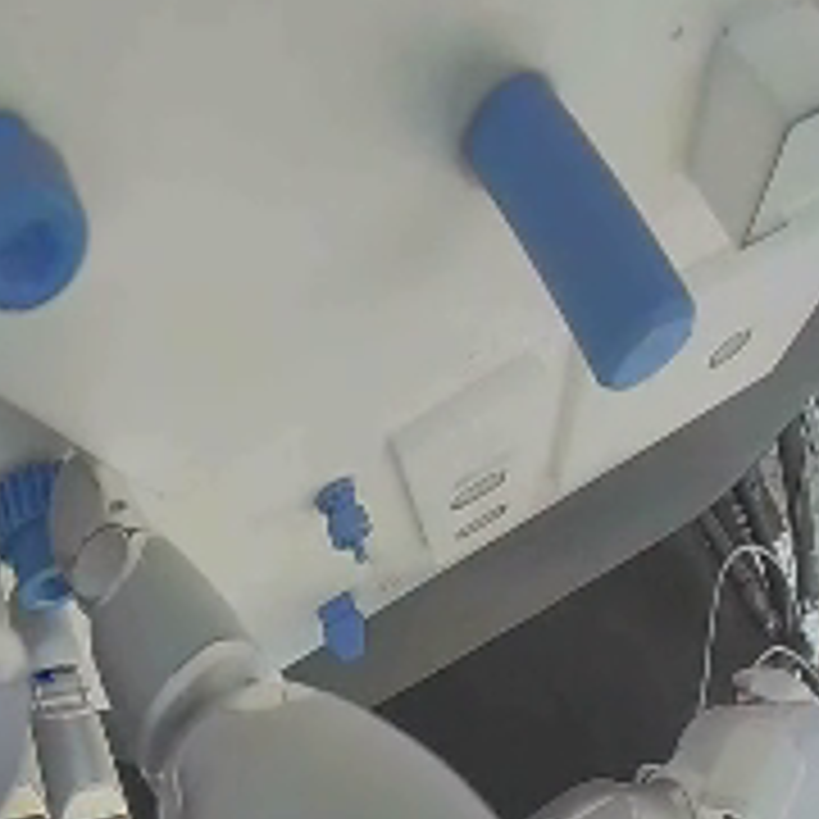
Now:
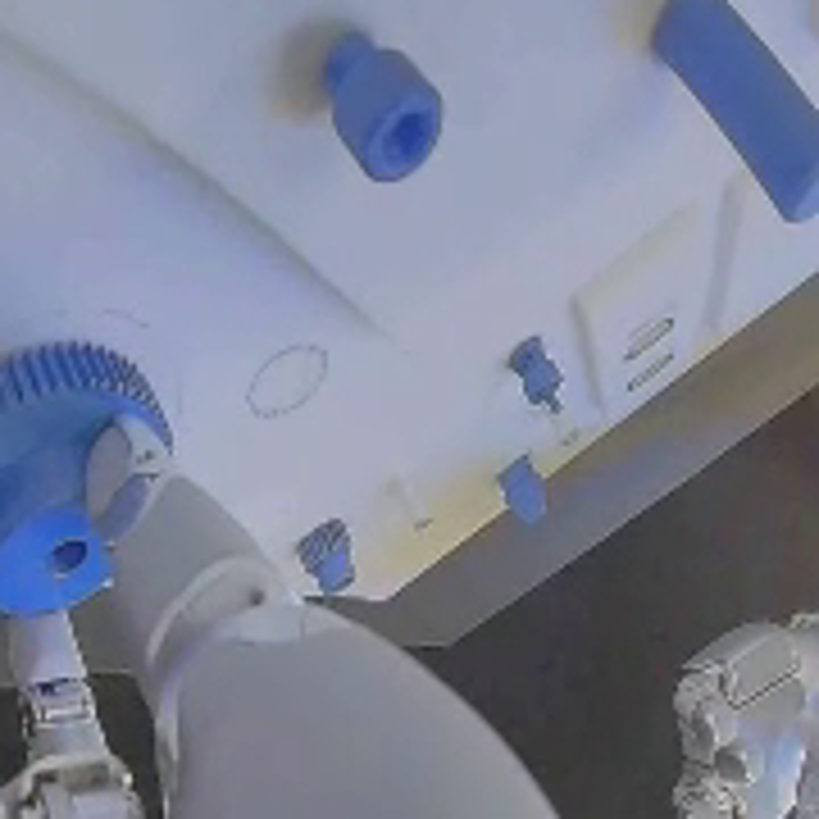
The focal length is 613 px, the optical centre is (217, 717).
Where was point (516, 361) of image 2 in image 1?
[322, 502]
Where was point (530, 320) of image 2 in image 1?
[335, 461]
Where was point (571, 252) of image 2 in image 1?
[379, 391]
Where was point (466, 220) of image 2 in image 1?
[213, 348]
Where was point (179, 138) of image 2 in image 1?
out of view
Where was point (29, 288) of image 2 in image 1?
out of view
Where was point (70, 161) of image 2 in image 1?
out of view
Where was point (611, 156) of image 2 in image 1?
[414, 286]
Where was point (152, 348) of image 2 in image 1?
out of view
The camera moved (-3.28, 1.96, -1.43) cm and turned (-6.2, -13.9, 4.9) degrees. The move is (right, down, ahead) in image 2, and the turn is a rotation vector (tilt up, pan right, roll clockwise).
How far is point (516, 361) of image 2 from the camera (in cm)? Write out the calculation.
In image 1: (322, 502)
Lens distortion: too large to triangulate
Estimated depth ≈ 18.2 cm
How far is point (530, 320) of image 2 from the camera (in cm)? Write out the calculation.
In image 1: (335, 461)
Lens distortion: too large to triangulate
Estimated depth ≈ 16.7 cm
